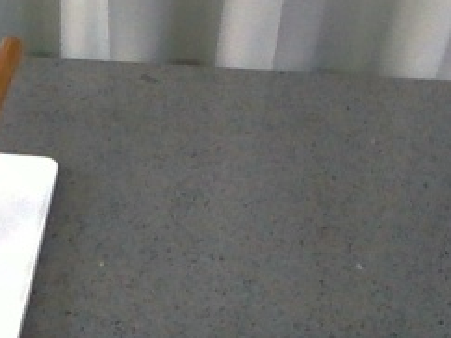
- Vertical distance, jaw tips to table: 11 inches
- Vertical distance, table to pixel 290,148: 0 inches
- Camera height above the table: 14 inches
